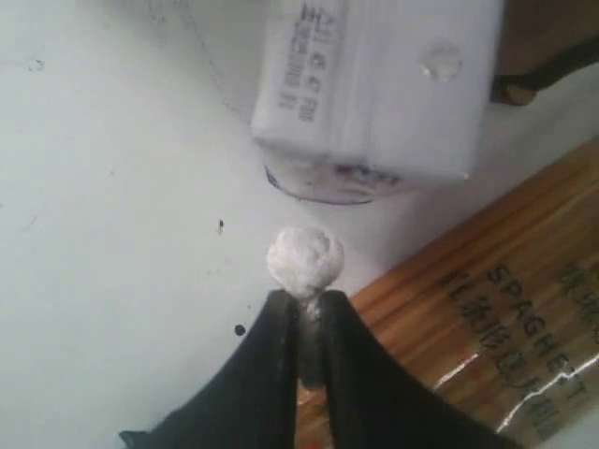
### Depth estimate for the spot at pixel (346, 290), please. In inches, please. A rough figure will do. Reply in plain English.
Maybe 7 inches.

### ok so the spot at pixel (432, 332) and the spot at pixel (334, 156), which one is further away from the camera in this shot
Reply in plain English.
The spot at pixel (432, 332).

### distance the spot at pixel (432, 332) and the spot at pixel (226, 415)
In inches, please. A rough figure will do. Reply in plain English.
Around 4 inches.

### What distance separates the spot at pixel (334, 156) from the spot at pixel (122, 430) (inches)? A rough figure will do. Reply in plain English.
Around 6 inches, point to point.

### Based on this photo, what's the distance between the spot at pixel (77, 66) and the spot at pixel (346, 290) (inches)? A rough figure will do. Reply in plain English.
Somewhere around 5 inches.

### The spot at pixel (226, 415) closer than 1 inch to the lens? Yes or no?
No.

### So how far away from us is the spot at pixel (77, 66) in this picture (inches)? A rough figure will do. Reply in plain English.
The spot at pixel (77, 66) sits about 7 inches away.

